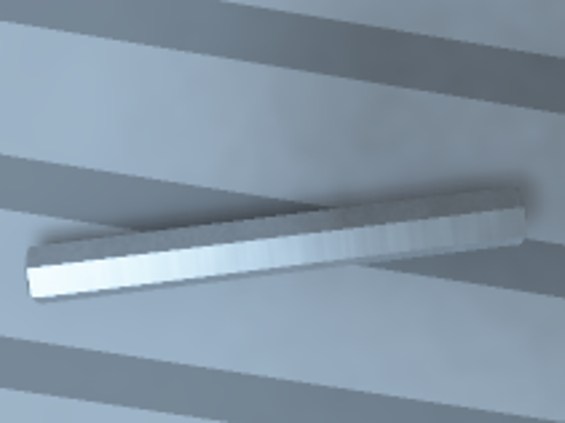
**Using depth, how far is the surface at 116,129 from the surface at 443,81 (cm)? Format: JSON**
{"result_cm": 5.3}

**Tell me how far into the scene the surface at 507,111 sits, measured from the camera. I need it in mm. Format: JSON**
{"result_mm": 224}

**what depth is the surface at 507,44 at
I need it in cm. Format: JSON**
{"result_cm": 22.1}

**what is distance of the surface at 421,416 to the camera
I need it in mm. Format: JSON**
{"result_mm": 238}

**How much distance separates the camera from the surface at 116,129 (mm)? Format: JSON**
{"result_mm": 226}

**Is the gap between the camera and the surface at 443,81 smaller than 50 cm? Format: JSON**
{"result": true}

